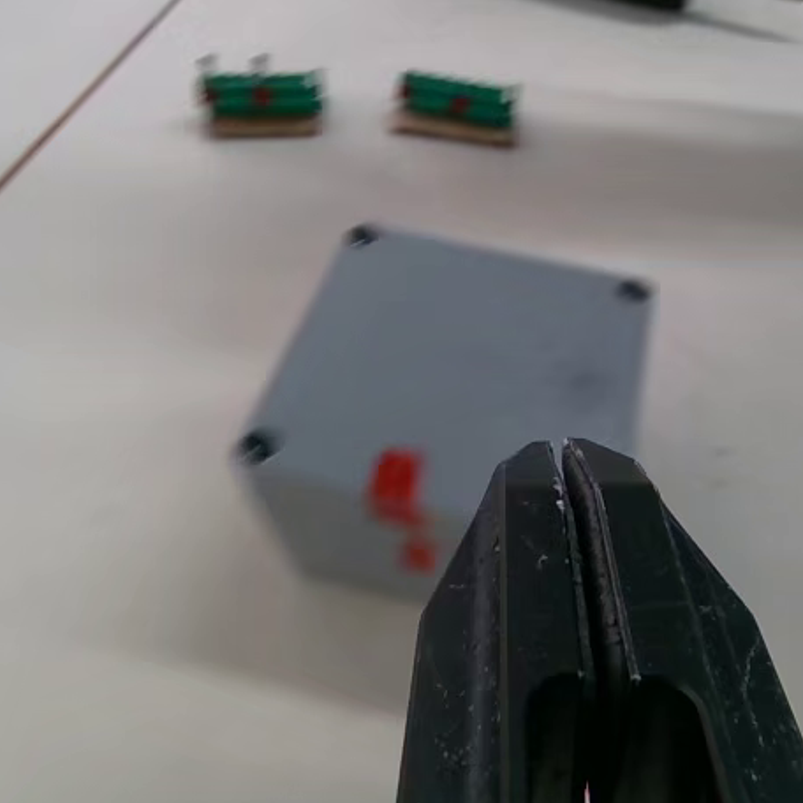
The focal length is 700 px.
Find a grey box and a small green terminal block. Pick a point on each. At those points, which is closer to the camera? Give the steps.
Grey box: at (439, 356), depth: about 14.6 cm
Small green terminal block: at (446, 108), depth: about 27.8 cm
Comparison: 14.6 < 27.8
Closer: grey box
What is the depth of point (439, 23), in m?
0.330
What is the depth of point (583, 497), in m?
0.077
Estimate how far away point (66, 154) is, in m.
0.259
